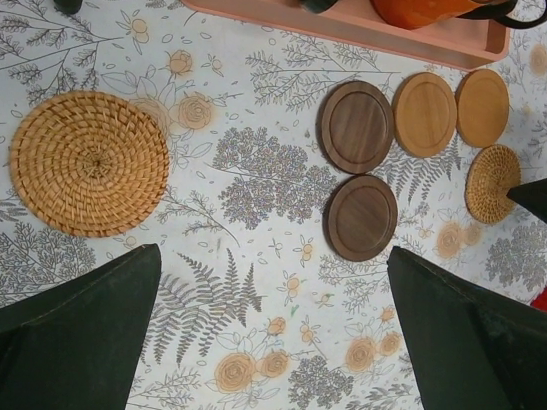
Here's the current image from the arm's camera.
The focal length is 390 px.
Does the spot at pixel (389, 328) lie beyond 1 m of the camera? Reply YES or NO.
NO
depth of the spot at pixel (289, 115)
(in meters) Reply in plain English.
Measured from the camera, the spot at pixel (289, 115) is 0.36 m away.
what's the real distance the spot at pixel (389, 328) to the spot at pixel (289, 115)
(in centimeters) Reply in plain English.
The Euclidean distance from the spot at pixel (389, 328) to the spot at pixel (289, 115) measures 27 cm.
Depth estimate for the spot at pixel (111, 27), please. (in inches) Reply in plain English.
From where the picture was taken, the spot at pixel (111, 27) is about 11 in away.
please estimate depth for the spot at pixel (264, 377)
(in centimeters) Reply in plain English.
Along the camera's viewing axis, the spot at pixel (264, 377) is 38 cm out.
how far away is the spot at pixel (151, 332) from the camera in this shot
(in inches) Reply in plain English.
Along the camera's viewing axis, the spot at pixel (151, 332) is 13 in out.
